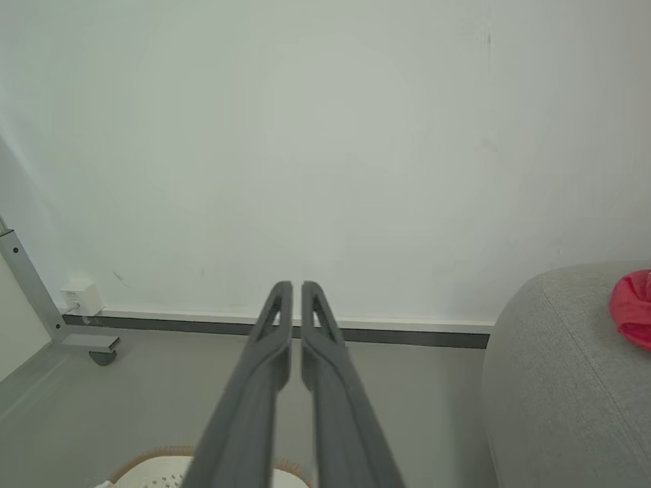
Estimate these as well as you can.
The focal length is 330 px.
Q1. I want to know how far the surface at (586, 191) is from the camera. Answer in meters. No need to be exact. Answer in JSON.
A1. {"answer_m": 0.58}

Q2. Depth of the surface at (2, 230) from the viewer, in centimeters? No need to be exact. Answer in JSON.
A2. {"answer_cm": 69}

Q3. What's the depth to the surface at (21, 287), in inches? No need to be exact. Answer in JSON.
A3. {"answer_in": 28}

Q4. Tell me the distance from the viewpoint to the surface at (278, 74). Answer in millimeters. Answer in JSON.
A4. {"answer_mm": 589}

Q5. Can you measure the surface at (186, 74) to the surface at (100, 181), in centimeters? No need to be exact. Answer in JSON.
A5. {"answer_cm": 35}

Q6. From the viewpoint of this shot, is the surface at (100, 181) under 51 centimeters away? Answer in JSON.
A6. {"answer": false}

